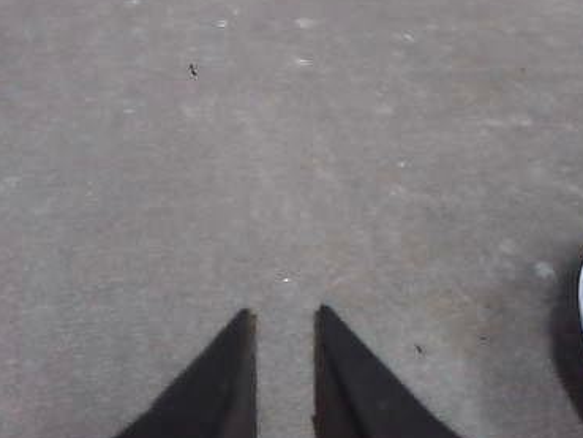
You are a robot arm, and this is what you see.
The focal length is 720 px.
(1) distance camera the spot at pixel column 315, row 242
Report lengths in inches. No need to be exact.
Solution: About 13 inches
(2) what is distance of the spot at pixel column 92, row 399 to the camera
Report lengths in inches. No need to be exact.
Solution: About 10 inches
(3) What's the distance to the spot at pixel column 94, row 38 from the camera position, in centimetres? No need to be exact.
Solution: About 50 centimetres
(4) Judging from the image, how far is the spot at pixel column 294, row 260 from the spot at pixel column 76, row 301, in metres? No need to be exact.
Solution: About 0.09 metres
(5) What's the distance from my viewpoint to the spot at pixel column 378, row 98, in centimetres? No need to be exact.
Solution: About 46 centimetres
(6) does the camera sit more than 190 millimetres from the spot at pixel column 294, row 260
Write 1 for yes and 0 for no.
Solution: 1
